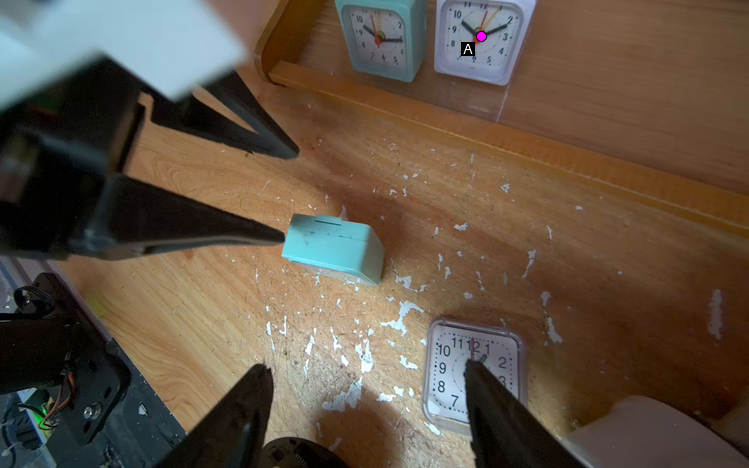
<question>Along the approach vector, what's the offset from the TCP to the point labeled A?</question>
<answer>15.9 centimeters.</answer>
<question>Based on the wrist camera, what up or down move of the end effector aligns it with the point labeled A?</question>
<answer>Up by 11.8 centimeters.</answer>
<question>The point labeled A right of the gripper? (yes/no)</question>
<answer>Yes.</answer>
